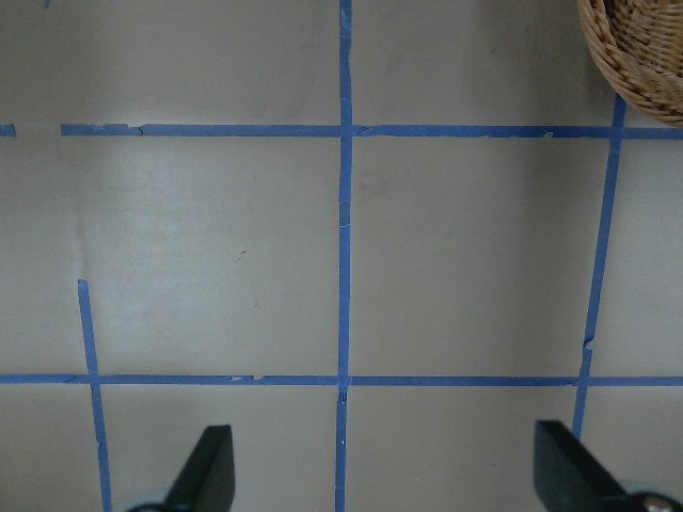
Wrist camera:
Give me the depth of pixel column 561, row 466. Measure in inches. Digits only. 5.0
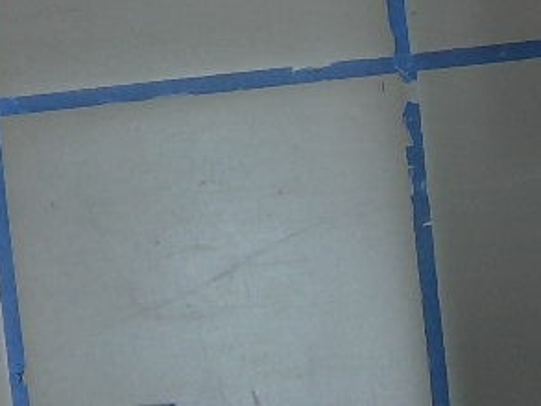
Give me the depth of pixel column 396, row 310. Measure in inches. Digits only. 19.2
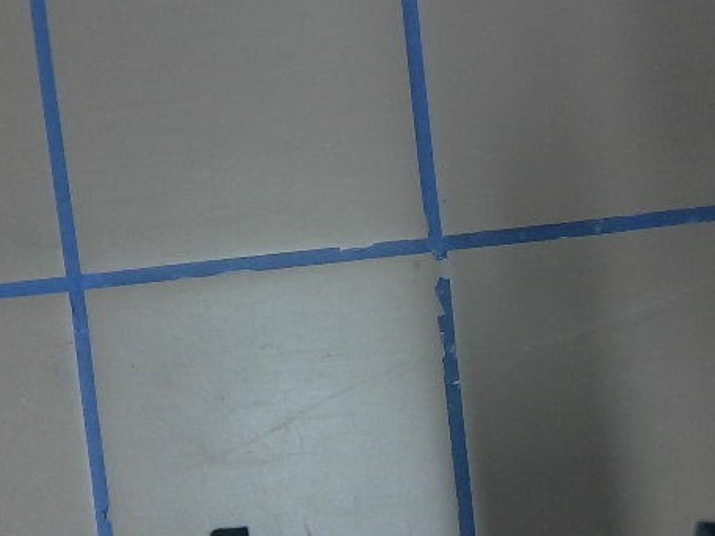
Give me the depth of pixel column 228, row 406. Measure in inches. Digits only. 19.1
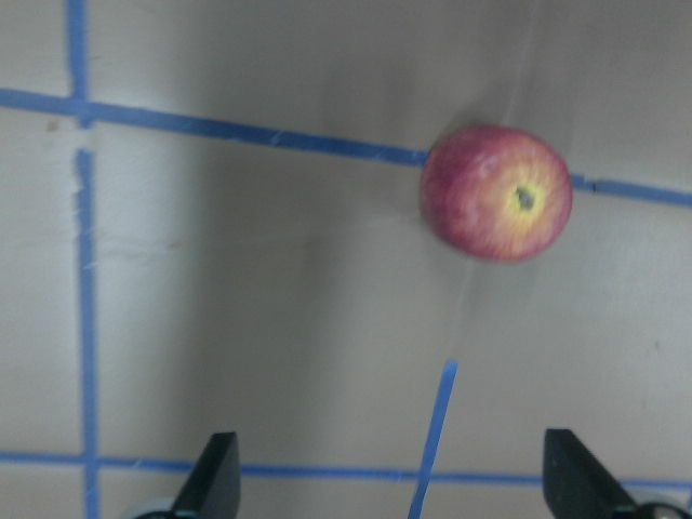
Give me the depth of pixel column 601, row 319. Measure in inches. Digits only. 13.9
